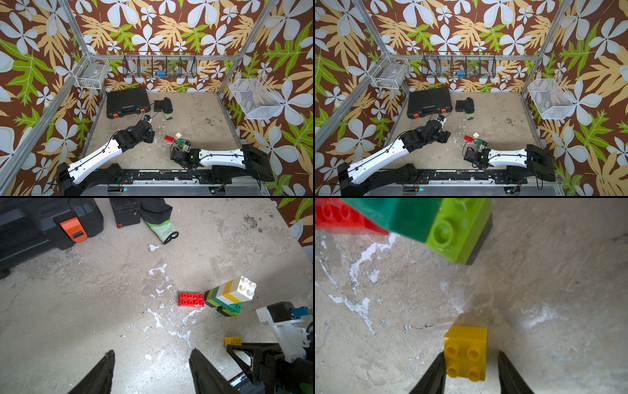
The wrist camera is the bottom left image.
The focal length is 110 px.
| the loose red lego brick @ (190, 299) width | 3.2 centimetres |
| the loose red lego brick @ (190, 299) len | 6.8 centimetres |
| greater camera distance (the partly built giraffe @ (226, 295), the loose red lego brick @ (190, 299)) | the loose red lego brick |
